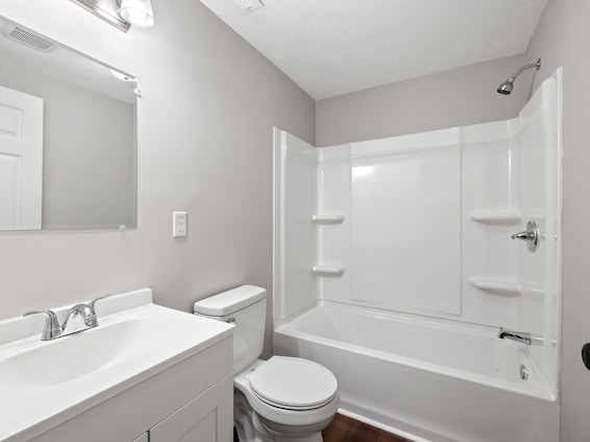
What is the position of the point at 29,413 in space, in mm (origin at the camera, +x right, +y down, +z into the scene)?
(-518, 375, 514)

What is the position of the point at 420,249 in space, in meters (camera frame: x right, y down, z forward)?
(1.00, 0.23, 2.26)

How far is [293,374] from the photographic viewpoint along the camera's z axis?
1.46 meters

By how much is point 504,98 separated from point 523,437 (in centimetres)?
211

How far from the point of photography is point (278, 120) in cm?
216

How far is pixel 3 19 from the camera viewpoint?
806mm

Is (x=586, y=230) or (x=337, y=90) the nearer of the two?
(x=586, y=230)

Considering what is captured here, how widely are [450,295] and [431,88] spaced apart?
1.66 metres

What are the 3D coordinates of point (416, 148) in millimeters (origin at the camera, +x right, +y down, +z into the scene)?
(976, -588, 2286)

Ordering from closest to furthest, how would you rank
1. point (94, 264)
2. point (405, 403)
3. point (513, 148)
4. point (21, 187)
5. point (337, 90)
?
point (21, 187)
point (94, 264)
point (405, 403)
point (513, 148)
point (337, 90)

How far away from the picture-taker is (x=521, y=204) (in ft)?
6.17

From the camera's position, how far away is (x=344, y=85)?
8.13 feet

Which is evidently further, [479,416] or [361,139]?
[361,139]

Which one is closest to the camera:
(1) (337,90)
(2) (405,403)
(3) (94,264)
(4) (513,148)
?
(3) (94,264)

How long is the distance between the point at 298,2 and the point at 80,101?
1215 mm

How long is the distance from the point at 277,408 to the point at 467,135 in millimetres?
2209

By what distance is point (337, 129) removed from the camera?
8.86ft

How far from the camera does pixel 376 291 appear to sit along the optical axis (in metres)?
2.40

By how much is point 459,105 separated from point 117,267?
256 centimetres

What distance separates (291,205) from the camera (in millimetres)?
2267

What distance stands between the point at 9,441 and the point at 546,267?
2004mm

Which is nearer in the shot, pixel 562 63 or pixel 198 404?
pixel 198 404

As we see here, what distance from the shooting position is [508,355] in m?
1.85
